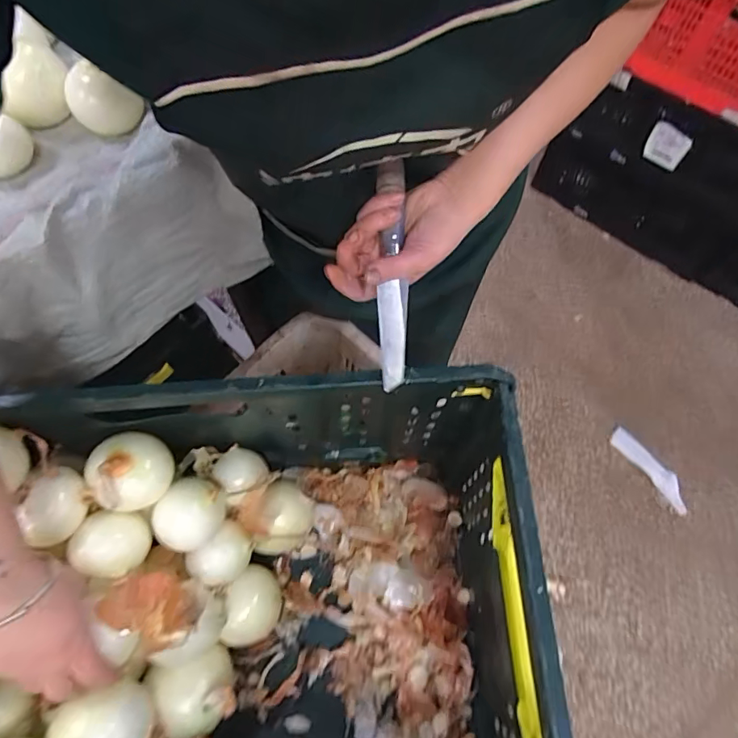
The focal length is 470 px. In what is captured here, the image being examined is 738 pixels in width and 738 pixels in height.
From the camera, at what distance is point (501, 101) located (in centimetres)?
31.0

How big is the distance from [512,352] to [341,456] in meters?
0.899

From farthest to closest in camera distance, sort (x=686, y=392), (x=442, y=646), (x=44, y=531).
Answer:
(x=686, y=392) → (x=442, y=646) → (x=44, y=531)

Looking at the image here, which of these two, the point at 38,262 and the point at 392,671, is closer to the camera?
the point at 38,262

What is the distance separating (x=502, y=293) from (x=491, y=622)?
109.7 cm

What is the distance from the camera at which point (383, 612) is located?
55.8 cm

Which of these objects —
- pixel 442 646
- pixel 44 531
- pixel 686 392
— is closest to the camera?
pixel 44 531

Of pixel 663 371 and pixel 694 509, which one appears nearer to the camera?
pixel 694 509

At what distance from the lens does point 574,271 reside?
4.770 ft

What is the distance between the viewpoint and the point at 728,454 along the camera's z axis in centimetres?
124.5

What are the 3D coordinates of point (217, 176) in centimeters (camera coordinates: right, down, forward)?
(-16.6, -21.2, 52.1)

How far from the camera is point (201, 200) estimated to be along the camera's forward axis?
528 mm

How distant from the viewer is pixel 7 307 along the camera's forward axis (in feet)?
1.465

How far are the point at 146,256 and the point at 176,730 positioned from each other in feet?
1.597

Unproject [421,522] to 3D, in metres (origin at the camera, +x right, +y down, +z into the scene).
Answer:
(0.066, 0.190, 0.588)

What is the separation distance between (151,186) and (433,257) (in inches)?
11.77

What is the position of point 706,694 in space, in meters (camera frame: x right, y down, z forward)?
(0.747, 0.722, 1.051)

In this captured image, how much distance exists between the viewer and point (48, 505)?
1.385ft

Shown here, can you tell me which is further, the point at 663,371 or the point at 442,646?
the point at 663,371

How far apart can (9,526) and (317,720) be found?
42.0 cm

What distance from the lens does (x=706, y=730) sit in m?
1.027

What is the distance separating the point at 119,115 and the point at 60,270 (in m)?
0.197

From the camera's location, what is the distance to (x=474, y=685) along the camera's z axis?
0.512m
